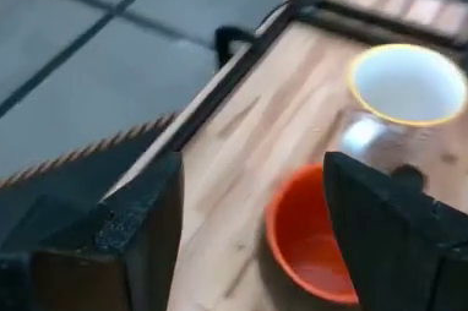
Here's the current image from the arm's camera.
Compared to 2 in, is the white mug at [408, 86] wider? yes
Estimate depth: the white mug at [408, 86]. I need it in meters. It's about 0.297 m away.
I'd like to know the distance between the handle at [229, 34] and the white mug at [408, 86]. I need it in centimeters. It's about 48.5 cm.
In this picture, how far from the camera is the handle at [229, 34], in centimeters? It's roughly 75.3 cm from the lens.
